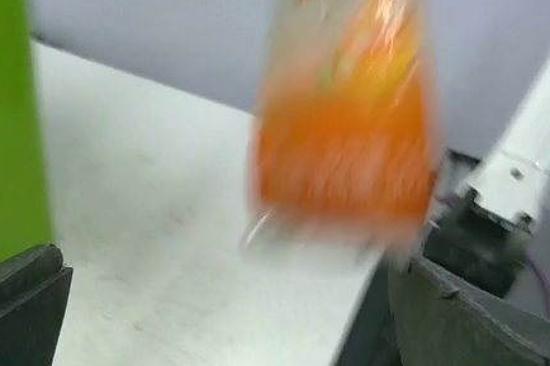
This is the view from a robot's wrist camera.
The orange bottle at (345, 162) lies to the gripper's right.
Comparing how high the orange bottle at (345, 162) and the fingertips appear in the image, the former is higher.
